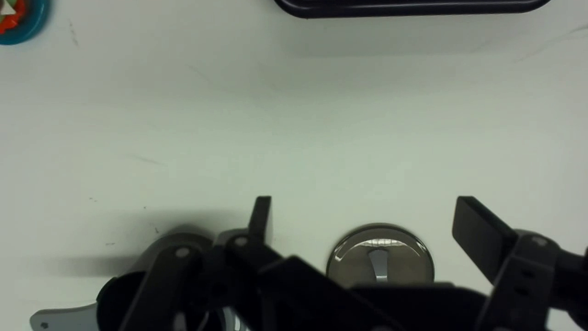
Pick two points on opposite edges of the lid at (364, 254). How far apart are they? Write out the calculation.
Physical size ≈ 10.2 cm
Opposite edges: (330, 257), (428, 251)
Size in the image = √((428 − 330)² + (257 − 251)²) = 98 px
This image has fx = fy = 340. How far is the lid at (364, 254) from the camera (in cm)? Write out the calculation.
Depth = focal length × physical size ÷ size in the image = 340 × 10.2 ÷ 98 = 35.4 cm
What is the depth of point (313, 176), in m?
0.344
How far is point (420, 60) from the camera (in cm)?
31.1
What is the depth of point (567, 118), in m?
0.315
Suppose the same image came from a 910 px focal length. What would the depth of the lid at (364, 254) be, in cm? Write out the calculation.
Depth = focal length × physical size ÷ size in the image = 910 × 10.2 ÷ 98 = 94.7 cm
